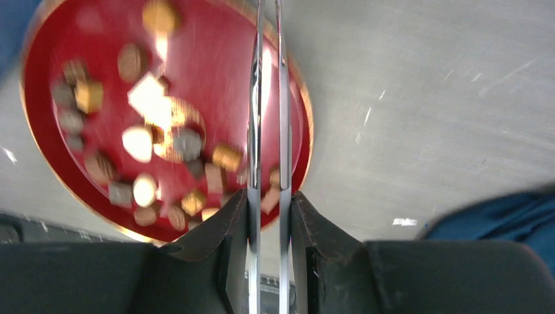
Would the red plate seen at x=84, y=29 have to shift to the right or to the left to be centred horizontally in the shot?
Right
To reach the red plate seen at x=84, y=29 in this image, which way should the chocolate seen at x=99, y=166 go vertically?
Up
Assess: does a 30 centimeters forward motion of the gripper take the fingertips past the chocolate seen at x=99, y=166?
Yes
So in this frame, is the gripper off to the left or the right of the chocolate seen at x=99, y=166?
Right
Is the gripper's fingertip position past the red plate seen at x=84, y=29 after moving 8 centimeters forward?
No
